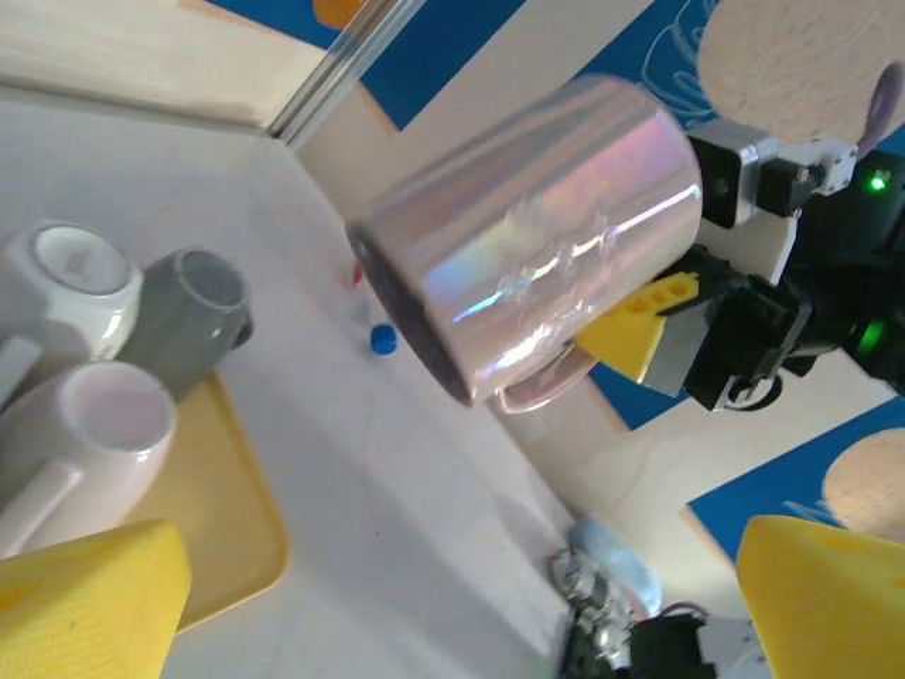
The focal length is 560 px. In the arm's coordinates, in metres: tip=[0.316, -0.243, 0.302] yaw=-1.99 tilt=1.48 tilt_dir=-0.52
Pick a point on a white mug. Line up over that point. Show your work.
White mug: pixel (86, 439)
Spot straight below the gripper: below the image
Offset right in the image ≈ -0.055 m
Offset up in the image ≈ 0.118 m
Image right, in the arm's axes = (cos(yaw), sin(yaw)) = (cos(-1.99), sin(-1.99)) = (-0.407, -0.913)
Image up, in the arm's axes = (-sin(yaw), cos(yaw)) = (0.913, -0.407)
Move = offset right × image right + offset up × image up = -0.055 × (-0.407, -0.913) + 0.118 × (0.913, -0.407) = (0.130, 0.002) m
Goal = tip + move = (0.316, -0.243) + (0.130, 0.002) = (0.446, -0.241) m
Distance to move = √(0.130² + 0.002²) = 0.130 m
Lined up to begin with (within 0.02 m)? 0.130 ≥ 0.02, so no
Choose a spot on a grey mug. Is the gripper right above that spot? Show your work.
Grey mug: pixel (193, 321)
Spot straight below the gripper: below the image
Offset right in the image ≈ -0.047 m
Offset up in the image ≈ 0.234 m
Image right, in the arm's axes = (cos(yaw), sin(yaw)) = (cos(-1.99), sin(-1.99)) = (-0.407, -0.913)
Image up, in the arm's axes = (-sin(yaw), cos(yaw)) = (0.913, -0.407)
Move = offset right × image right + offset up × image up = -0.047 × (-0.407, -0.913) + 0.234 × (0.913, -0.407) = (0.233, -0.052) m
Goal = tip + move = (0.316, -0.243) + (0.233, -0.052) = (0.549, -0.295) m
Distance to move = √(0.233² + (-0.052)²) = 0.239 m
Lined up (within 0.02 m)? 0.239 ≥ 0.02, so no
